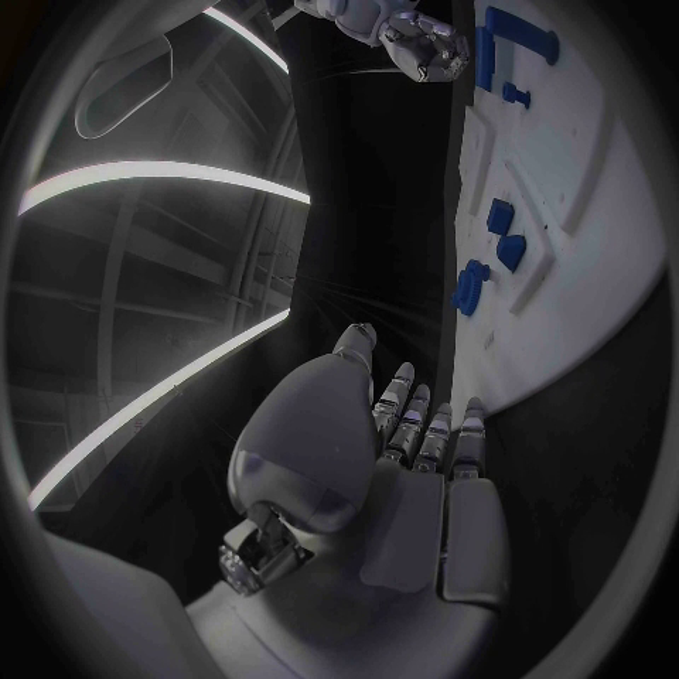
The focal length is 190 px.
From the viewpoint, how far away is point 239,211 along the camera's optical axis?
2035 millimetres

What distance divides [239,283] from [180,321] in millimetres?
802

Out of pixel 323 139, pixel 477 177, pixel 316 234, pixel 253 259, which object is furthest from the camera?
pixel 253 259

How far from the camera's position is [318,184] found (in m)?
1.383

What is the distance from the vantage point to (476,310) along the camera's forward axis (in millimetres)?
194

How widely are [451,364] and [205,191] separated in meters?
2.547

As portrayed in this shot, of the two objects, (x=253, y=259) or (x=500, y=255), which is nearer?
(x=500, y=255)

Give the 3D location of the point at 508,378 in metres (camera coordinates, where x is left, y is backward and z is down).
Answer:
(-0.123, -0.108, 0.022)

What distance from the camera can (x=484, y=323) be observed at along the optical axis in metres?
0.167

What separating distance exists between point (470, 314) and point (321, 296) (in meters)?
1.214

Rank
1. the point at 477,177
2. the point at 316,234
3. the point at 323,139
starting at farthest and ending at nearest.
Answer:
the point at 316,234 > the point at 323,139 > the point at 477,177

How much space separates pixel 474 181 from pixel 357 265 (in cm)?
111.6

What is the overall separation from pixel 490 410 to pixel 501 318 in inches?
2.51

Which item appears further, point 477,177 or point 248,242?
point 248,242

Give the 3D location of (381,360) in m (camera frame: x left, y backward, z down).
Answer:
(-0.217, -1.039, 0.083)

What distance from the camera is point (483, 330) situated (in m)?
0.170

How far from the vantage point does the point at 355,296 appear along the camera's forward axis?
1234 millimetres

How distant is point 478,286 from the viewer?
0.184 metres

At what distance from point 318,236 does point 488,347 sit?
1540 mm

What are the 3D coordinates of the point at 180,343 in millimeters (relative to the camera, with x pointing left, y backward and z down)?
(1885, -1768, 18)

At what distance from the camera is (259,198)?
1899mm

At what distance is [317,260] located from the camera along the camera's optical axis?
4.747 feet

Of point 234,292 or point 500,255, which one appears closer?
point 500,255
